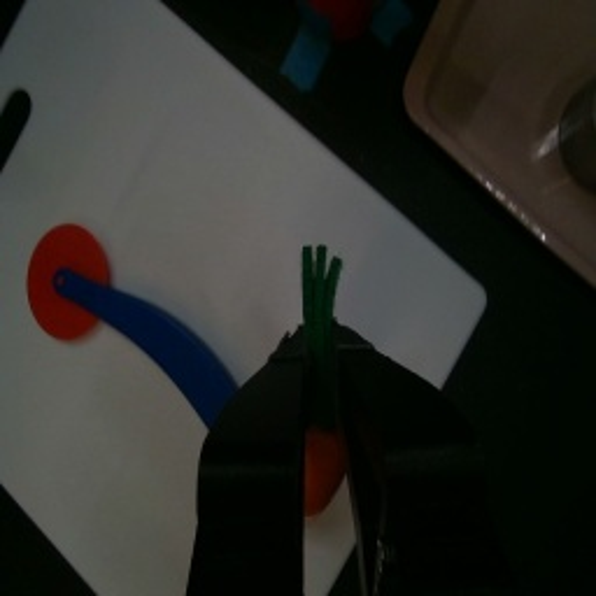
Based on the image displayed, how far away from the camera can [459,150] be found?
24.3 centimetres

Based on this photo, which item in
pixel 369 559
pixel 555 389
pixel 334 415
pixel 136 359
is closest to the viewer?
pixel 369 559

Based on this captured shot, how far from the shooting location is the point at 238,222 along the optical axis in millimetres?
257

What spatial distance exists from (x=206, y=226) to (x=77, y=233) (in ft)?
0.32

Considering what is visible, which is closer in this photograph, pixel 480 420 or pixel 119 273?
pixel 480 420

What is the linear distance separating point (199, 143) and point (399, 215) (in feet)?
0.48

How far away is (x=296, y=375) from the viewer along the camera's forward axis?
0.10 meters

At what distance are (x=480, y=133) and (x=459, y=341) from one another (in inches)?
4.12

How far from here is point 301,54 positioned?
0.859 ft

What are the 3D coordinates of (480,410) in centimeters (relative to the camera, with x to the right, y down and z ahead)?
(11.5, 5.5, 23.1)

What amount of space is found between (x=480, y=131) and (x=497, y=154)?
0.052ft

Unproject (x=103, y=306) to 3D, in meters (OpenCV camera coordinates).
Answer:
(-0.139, 0.005, 0.257)

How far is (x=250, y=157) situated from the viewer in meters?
0.26

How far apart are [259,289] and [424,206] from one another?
0.12 m

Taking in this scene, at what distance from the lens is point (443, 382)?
0.769 ft

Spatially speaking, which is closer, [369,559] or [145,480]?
[369,559]

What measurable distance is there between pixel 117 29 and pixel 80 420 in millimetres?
221

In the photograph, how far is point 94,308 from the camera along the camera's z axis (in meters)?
0.26

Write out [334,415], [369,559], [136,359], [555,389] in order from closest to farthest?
[369,559] < [334,415] < [555,389] < [136,359]

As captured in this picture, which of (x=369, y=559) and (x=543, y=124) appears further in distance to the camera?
(x=543, y=124)

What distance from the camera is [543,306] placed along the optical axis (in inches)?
9.09

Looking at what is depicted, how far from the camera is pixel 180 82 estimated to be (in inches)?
10.60

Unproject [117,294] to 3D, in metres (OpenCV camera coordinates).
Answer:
(-0.129, -0.001, 0.258)
